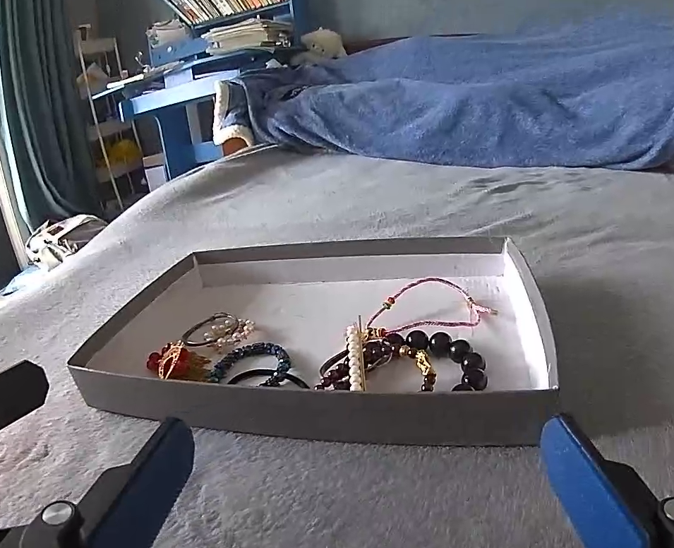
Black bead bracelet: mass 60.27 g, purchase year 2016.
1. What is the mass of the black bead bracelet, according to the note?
60.27 g
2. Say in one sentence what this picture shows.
An open, shallow box of assorted bracelets rests on a bed in a room, with gripper fingers on either side in the foreground.
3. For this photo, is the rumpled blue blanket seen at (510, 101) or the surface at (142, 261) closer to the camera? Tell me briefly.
It looks like the surface at (142, 261) is nearer.
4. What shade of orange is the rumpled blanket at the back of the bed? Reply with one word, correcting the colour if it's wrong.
Blue
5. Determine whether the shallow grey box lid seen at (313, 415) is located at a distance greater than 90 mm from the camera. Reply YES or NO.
YES.
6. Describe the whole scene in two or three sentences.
A shallow grey box with a white inside sits on a grey bedspread, holding several bracelets in beads and string. Behind it lie a rumpled blue blanket and a blue desk stacked with papers and books, with a dark curtain off to the left. Parts of a gripper with blue pads show at the lower edges.
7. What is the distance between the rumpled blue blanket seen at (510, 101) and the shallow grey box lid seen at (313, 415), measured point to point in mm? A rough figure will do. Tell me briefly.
Close to 887 mm.
